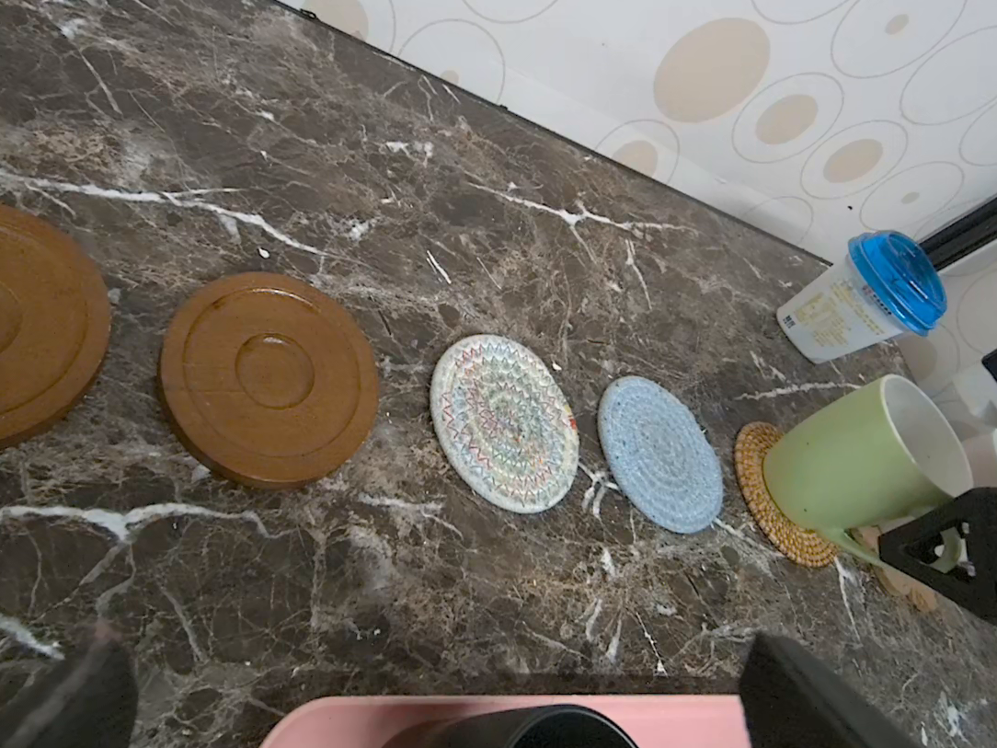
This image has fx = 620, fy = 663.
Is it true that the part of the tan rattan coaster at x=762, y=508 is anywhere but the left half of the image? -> yes
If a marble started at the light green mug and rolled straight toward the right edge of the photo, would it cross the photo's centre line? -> no
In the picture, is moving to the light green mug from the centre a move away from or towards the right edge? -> towards
